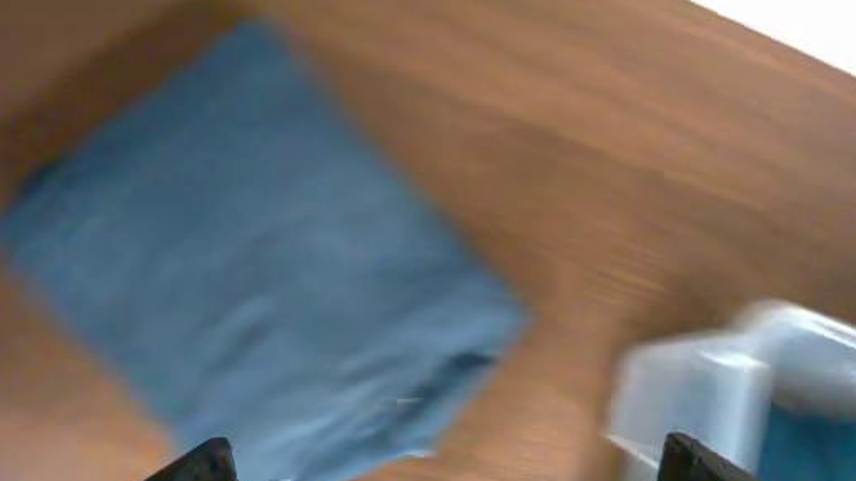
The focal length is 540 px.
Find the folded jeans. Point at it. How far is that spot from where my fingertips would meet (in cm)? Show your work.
Where the fingertips would meet: at (447, 465), depth ≈ 9.5 cm
Folded jeans: at (252, 256), depth ≈ 28.8 cm
Ahead = object depth − fingertip depth = 28.8 − 9.5 = 19.3 cm
Right of the fingertips ≈ -10.6 cm
Down from the fingertips ≈ -4.3 cm
Total distance = √(ahead² + right² + down²) = √(19.3² + (-10.6)² + (-4.3)²) = 22.4 cm
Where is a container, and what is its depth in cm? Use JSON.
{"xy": [699, 379], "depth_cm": 29.6}
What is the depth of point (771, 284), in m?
0.411
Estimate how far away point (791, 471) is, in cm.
32.0
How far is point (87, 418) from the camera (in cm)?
31.0
